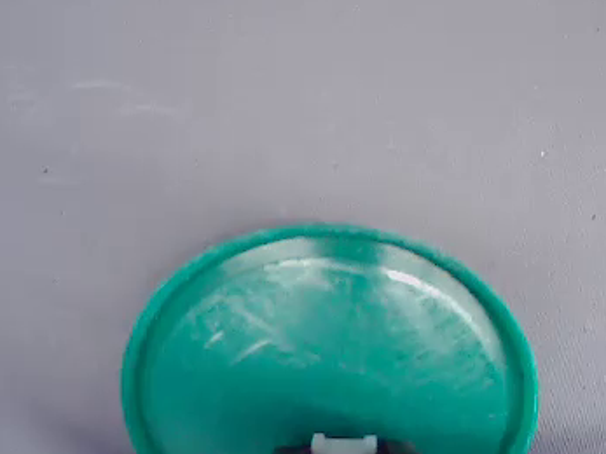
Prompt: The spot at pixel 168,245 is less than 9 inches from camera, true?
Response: yes

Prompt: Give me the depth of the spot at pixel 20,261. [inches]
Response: 4.0

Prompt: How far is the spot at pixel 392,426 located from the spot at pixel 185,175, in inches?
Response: 2.5

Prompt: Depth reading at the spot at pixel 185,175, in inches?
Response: 3.7

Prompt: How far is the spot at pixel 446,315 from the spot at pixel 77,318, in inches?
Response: 3.1

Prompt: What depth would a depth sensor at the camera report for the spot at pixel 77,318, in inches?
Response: 3.9

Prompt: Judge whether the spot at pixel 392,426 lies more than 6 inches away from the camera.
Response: no

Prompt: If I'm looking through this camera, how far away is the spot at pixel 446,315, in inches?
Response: 3.4

